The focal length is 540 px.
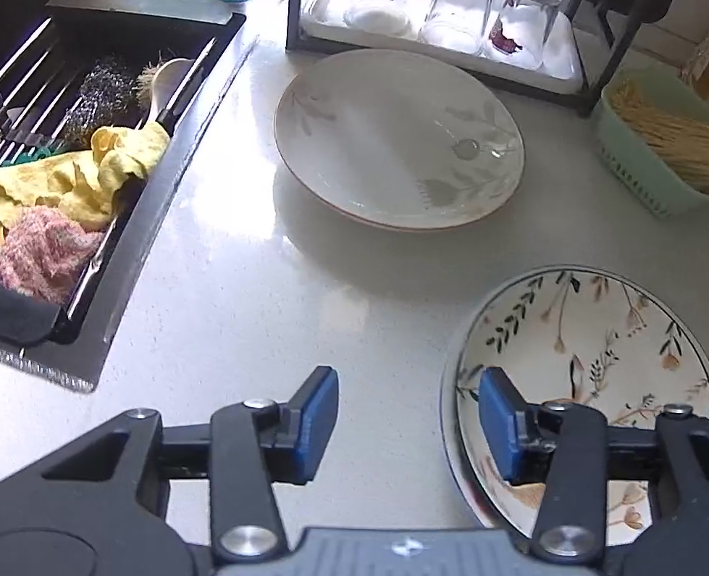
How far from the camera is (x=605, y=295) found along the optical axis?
342 millimetres

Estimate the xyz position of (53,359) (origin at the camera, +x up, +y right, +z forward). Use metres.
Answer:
(-0.047, -0.192, 0.304)

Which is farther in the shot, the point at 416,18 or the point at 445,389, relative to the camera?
the point at 416,18

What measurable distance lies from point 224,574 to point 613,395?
327mm

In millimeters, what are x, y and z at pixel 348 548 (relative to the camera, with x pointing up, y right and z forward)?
(-32, -1, 61)

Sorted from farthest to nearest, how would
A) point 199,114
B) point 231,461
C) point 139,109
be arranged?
point 139,109 > point 199,114 > point 231,461

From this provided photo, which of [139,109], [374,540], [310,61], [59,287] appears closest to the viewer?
[374,540]

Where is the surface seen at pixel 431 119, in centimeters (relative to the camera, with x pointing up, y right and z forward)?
(14.2, 6.3, 43.8)

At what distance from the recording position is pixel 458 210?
1.230 feet

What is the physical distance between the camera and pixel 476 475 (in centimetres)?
27.4

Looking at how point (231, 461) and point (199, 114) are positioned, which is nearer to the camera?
point (231, 461)

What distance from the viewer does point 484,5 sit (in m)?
0.453

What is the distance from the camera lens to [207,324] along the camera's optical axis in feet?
1.081

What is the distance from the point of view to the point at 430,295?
0.360m

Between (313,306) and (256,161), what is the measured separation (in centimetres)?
12.8

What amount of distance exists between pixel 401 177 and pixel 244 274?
140 mm

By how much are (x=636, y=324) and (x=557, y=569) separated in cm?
33.4

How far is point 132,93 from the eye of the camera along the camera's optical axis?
0.506 m

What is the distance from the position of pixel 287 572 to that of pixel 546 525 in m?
0.033

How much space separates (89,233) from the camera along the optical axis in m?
0.409

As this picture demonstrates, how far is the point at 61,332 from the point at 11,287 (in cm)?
6.8

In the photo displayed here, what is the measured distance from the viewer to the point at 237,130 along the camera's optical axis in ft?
1.350

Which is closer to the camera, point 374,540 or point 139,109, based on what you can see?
point 374,540
